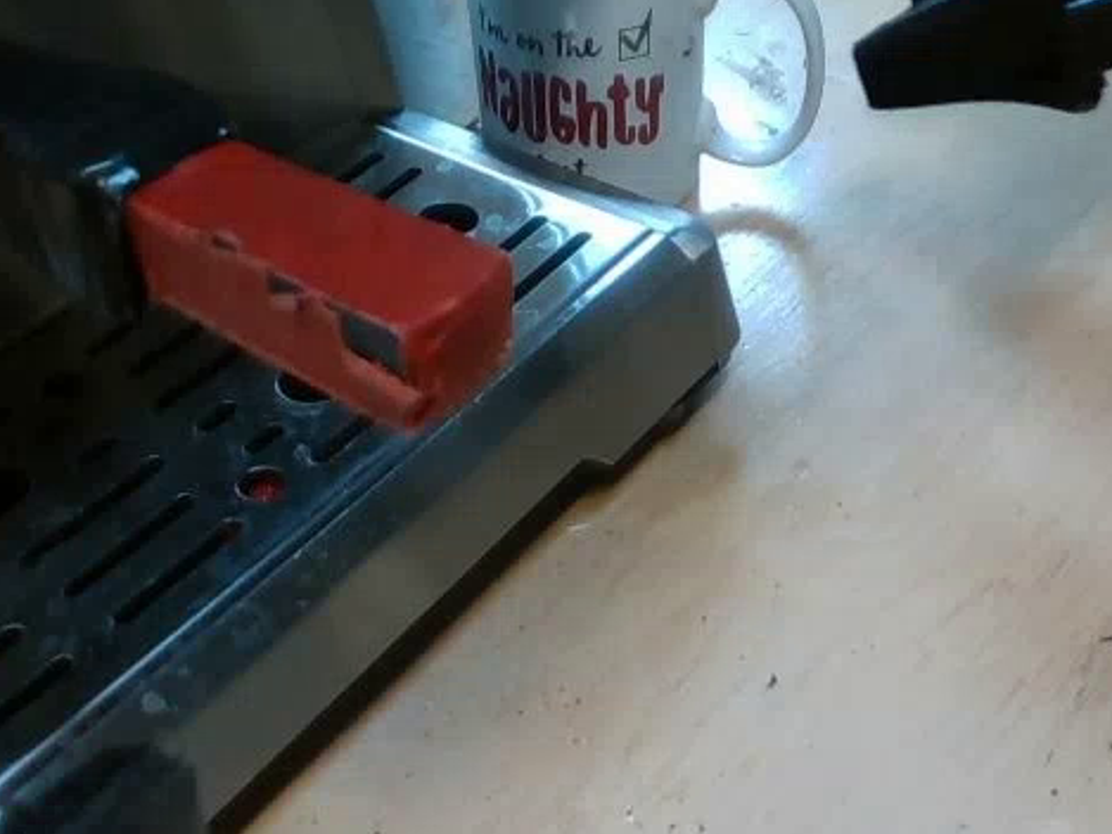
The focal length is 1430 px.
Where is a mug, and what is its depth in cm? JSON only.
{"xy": [586, 58], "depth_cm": 46.9}
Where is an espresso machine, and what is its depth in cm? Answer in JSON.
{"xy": [207, 10], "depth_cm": 39.5}
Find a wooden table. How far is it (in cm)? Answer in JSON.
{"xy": [942, 576], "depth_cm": 39.6}
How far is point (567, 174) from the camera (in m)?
0.444
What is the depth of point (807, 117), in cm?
52.6
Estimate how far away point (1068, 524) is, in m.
0.411
